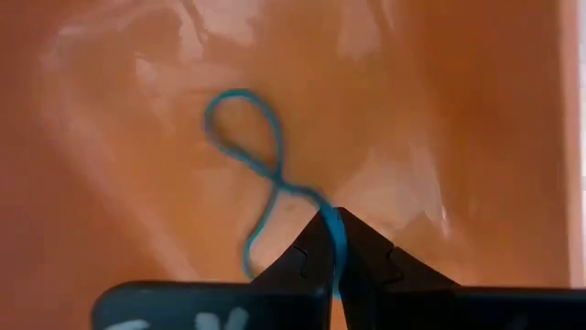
**Question:** Give the depth of the point at (246, 203) relative to the camera.
**Answer:** About 119 mm

**Question:** How far back from the lens is the point at (352, 201)?
**Answer:** About 119 mm

**Question:** In three-dimensional space, how far apart are the point at (414, 165) and the point at (352, 201)?
**Answer:** About 27 mm

